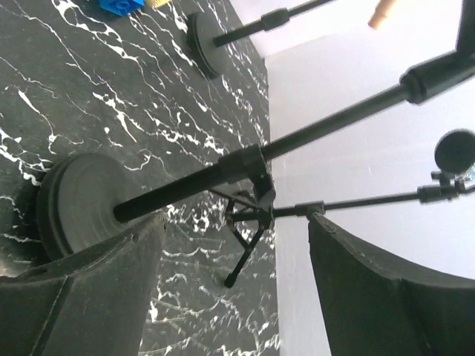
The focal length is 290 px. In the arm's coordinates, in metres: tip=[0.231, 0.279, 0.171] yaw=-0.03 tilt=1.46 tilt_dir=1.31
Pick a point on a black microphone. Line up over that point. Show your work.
Black microphone: at (456, 147)
Going straight down, the gripper lands at: (75, 241)
Offset right in the image ≈ 0.133 m
Offset up in the image ≈ 0.083 m
Image right, in the arm's axes = (cos(yaw), sin(yaw)) = (cos(-0.03), sin(-0.03)) = (1.000, -0.030)
Image up, in the arm's axes = (-sin(yaw), cos(yaw)) = (0.030, 1.000)
Move = offset right · image right + offset up · image up = 0.133 · (1.000, -0.030) + 0.083 · (0.030, 1.000) = (0.135, 0.079) m
Goal = tip + move = (0.231, 0.279) + (0.135, 0.079) = (0.366, 0.358) m
Length of the move = √(0.135² + 0.079²) = 0.156 m
Lined up already (within 0.02 m)? 0.156 ≥ 0.02, so no
